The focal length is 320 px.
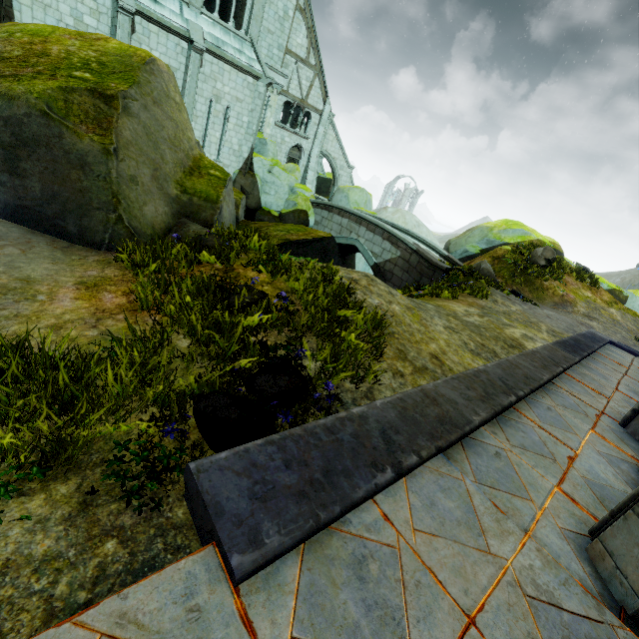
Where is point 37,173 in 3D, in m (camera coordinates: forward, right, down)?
(5.15, -4.55, -2.36)

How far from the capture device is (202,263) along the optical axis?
17.9 feet

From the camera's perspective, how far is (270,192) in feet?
71.5

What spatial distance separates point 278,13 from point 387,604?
2851 cm

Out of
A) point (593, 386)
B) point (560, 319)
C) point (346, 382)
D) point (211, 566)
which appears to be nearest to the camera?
point (211, 566)

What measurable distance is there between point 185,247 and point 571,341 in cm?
1040

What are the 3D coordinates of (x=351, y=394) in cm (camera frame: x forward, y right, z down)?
(370, 38, 87)

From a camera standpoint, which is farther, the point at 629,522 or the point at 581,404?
the point at 581,404

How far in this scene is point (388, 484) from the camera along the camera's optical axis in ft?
8.05

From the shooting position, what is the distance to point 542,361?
256 inches

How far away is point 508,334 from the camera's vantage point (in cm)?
860

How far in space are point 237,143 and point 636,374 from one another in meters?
21.6

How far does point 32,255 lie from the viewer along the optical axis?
445 cm

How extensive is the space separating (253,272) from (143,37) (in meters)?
17.2

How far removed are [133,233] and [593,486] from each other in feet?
23.9

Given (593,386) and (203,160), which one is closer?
(593,386)

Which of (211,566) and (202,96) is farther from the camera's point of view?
(202,96)

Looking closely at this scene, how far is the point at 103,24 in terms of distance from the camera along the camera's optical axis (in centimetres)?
1462

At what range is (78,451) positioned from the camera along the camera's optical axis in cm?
205

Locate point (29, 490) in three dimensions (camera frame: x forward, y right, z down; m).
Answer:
(1.80, -1.64, 0.97)

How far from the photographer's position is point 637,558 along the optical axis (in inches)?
92.2

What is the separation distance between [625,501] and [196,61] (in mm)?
21595

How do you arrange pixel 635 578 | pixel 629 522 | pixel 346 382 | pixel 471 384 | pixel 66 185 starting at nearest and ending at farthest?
pixel 635 578 → pixel 629 522 → pixel 346 382 → pixel 471 384 → pixel 66 185
